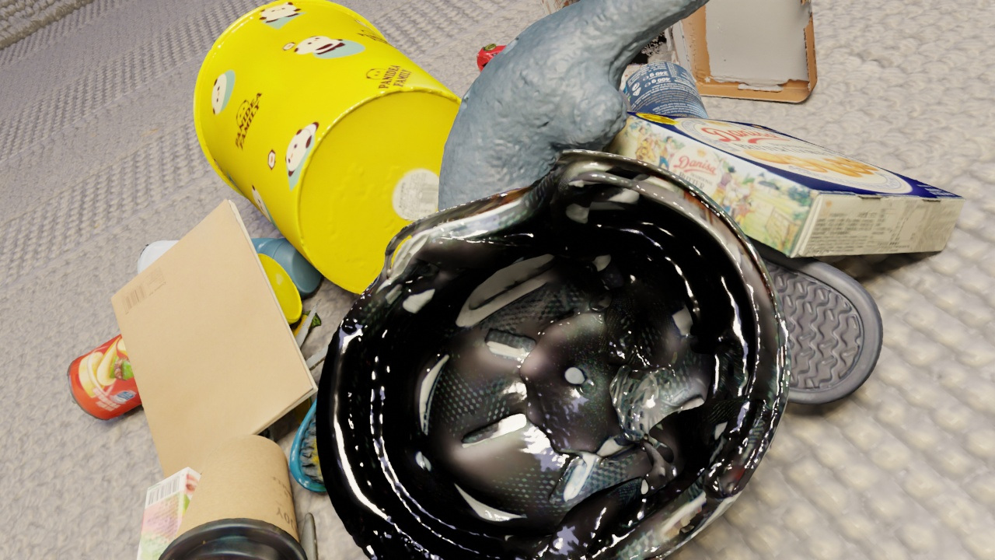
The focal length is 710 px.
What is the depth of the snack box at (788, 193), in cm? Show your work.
Edge pixels: (618, 133), (944, 248)
True size across the line of sight ≈ 24.7 cm
Size in pixels = √((944 - 618)² + (248 - 133)²) = 346 px
Distance = focal length · true size / size in pixels = 710 · 24.7 / 346 = 50.7 cm
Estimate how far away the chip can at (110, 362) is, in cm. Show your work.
Edge pixels: (76, 403), (292, 280)
True size across the line of sight ≈ 23.2 cm
Size in pixels = √((292 - 76)² + (403 - 280)²) = 249 px
Distance = focal length · true size / size in pixels = 710 · 23.2 / 249 = 66.2 cm
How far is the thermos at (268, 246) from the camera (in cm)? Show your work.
Edge pixels: (142, 251), (323, 277)
True size across the line of sight ≈ 19.4 cm
Size in pixels = √((323 - 142)² + (277 - 251)²) = 183 px
Distance = focal length · true size / size in pixels = 710 · 19.4 / 183 = 75.3 cm
